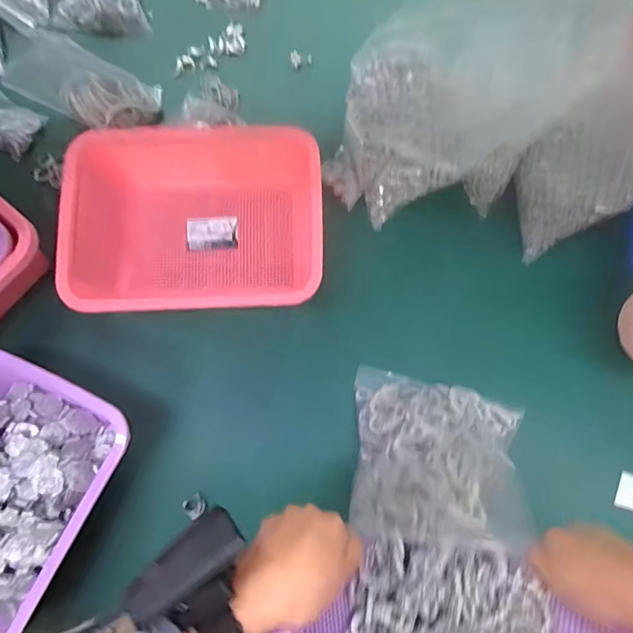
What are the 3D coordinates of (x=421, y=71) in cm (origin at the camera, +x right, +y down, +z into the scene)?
(14.5, -33.0, 57.0)

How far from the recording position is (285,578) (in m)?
0.298

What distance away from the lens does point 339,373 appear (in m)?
0.626

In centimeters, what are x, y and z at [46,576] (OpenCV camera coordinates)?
(-26.9, 26.3, 46.4)

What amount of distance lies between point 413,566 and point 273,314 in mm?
343

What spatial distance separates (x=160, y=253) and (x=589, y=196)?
556 millimetres

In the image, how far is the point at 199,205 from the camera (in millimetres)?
608

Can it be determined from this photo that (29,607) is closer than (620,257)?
Yes

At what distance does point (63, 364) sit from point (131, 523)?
206 millimetres

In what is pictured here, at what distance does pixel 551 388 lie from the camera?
0.570 metres

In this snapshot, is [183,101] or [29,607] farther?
[183,101]

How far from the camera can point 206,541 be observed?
0.278 meters

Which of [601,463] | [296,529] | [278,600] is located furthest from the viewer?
[601,463]

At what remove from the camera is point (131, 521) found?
1.745 ft

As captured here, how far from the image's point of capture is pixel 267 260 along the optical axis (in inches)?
23.63

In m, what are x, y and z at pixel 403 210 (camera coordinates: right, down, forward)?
(0.129, -0.152, 0.605)

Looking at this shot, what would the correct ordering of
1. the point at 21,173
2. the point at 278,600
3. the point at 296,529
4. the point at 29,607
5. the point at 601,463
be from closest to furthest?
the point at 278,600
the point at 296,529
the point at 29,607
the point at 601,463
the point at 21,173

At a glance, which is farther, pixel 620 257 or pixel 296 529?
pixel 620 257

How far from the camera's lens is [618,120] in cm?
42.1

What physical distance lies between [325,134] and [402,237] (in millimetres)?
189

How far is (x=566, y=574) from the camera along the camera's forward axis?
318 millimetres

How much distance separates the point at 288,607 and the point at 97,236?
0.476 metres

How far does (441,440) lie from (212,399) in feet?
0.954
